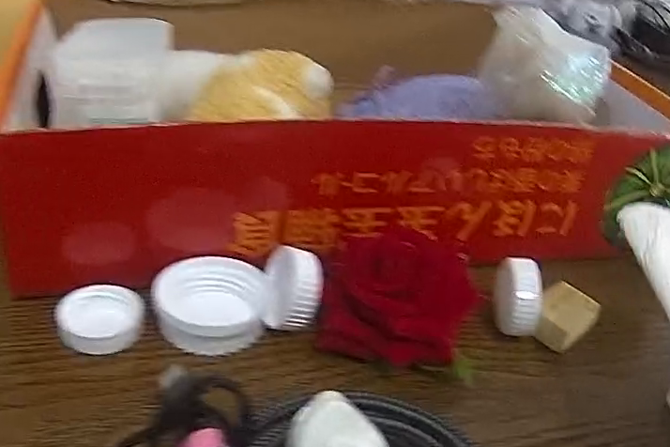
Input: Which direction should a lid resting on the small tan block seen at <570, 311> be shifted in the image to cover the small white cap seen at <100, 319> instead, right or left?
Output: Left.
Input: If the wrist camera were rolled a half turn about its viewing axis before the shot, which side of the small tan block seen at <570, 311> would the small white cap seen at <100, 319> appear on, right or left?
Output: Right.
